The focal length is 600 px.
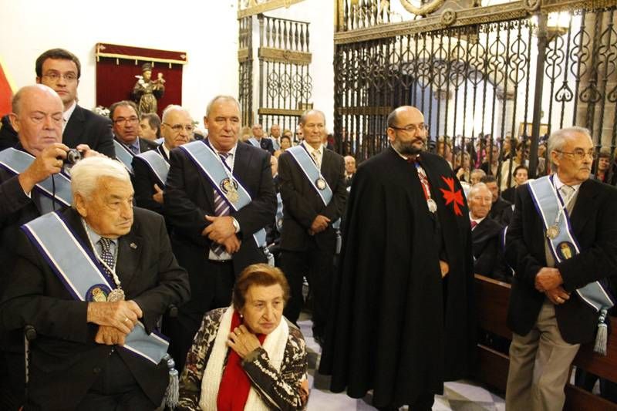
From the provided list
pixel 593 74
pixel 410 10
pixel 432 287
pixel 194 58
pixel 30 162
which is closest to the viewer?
pixel 30 162

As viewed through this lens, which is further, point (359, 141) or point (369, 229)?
point (359, 141)

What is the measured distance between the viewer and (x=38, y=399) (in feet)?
6.82

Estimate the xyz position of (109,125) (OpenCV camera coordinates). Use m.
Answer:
(-0.99, -0.40, 3.00)

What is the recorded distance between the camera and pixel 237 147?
341 centimetres

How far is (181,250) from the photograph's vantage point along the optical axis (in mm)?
3252

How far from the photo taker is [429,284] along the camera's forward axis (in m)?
3.14

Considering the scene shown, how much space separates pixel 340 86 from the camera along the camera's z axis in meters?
6.94

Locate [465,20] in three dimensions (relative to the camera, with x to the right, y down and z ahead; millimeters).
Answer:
(1452, -1712, 5551)

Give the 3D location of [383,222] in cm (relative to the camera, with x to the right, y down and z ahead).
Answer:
(41, 9, 324)

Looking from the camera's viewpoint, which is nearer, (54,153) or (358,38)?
(54,153)

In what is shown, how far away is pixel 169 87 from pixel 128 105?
7.27 m

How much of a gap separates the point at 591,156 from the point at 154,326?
7.03 ft

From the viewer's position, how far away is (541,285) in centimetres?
282

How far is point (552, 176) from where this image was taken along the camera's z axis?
297 cm

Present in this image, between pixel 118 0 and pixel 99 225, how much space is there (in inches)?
376

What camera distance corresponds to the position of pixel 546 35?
5.01 meters

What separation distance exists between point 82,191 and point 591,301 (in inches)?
89.9

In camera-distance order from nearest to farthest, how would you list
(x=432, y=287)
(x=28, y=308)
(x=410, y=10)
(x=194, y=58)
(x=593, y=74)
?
(x=28, y=308)
(x=432, y=287)
(x=593, y=74)
(x=410, y=10)
(x=194, y=58)

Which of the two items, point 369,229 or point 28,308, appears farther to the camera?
point 369,229

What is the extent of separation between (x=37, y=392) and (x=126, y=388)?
30cm

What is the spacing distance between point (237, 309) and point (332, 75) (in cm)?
1110

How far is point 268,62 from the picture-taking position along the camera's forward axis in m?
11.9
